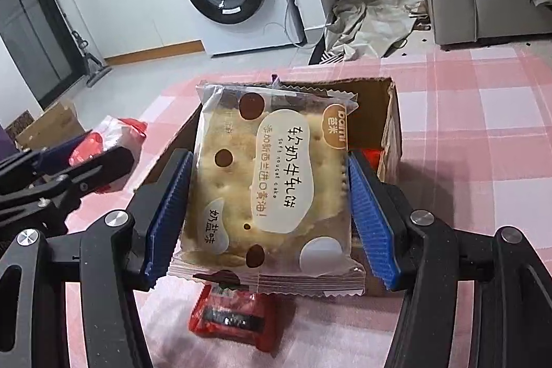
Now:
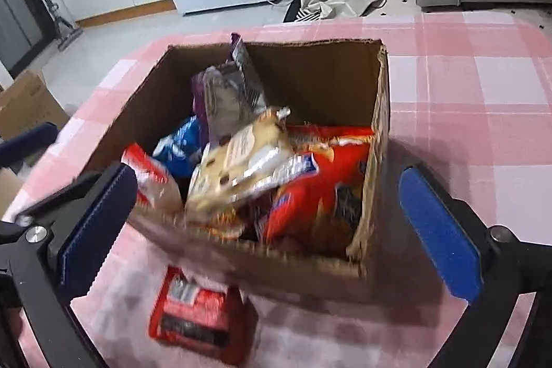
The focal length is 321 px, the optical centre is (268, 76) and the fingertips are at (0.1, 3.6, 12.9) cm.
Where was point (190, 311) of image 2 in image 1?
[230, 302]
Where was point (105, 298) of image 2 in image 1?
[148, 300]
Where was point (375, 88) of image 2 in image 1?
[385, 115]
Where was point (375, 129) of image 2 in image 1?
[383, 149]
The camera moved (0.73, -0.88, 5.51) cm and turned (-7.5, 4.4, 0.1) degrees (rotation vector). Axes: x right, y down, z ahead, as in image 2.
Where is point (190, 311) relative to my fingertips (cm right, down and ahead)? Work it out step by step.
In image 1: (230, 302)
Lens distortion: too large to triangulate
Depth ~ 17.0 cm
Right of the camera ~ -5.3 cm
Down from the camera ~ 15.9 cm
Offset = (right, down, depth) - fingertips = (-5.3, 15.9, 17.0) - (0.1, 3.6, 12.9) = (-5.4, 12.3, 4.1) cm
Between the fingers? no
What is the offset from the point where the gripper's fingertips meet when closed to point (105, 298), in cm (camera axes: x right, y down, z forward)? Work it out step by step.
In image 1: (148, 300)
Lens distortion: too large to triangulate
Depth ~ 20.8 cm
Right of the camera ~ -14.5 cm
Down from the camera ~ 19.8 cm
Offset = (right, down, depth) - fingertips = (-14.5, 19.8, 20.8) - (0.1, 3.6, 12.9) = (-14.6, 16.2, 7.9) cm
Between the fingers? no
